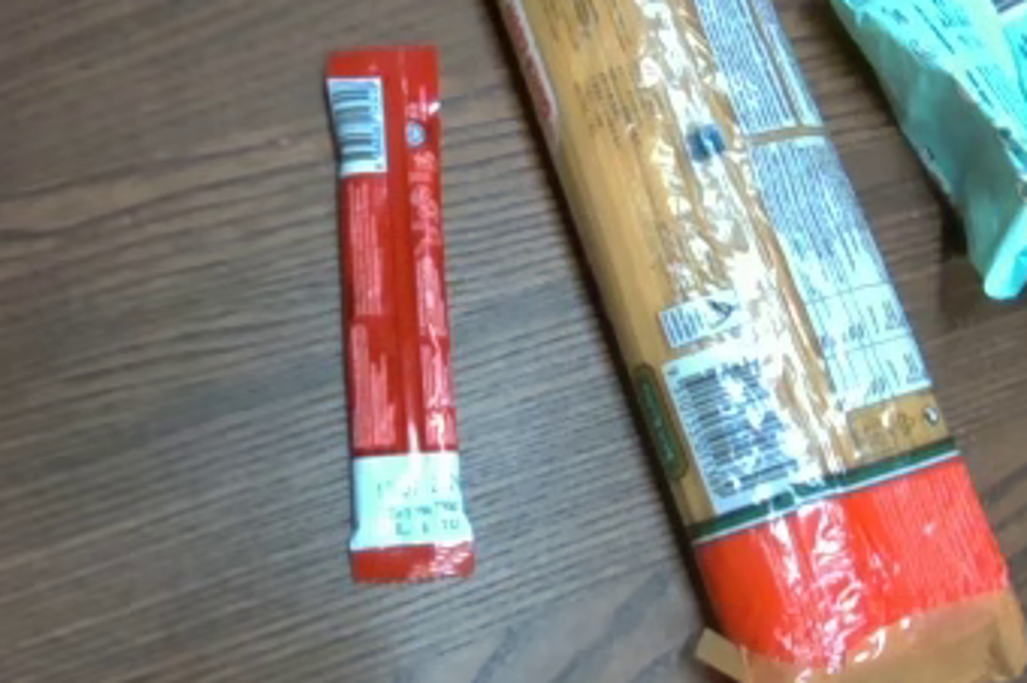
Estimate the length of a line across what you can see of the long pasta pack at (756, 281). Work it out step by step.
True size ≈ 7.8 cm
Edges: (614, 330), (871, 243)
Size in the image = √((871 − 614)² + (330 − 243)²) = 271 px
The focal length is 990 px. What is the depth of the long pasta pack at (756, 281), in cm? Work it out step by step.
Distance from the camera = focal length × true size / size in the image = 990 × 7.8 / 271 = 28.5 cm
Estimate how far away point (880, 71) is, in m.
0.320
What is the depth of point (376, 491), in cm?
26.8
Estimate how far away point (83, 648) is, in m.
0.254
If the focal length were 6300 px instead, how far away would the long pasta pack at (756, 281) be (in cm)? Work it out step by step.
Distance from the camera = focal length × true size / size in the image = 6300 × 7.8 / 271 = 181.3 cm
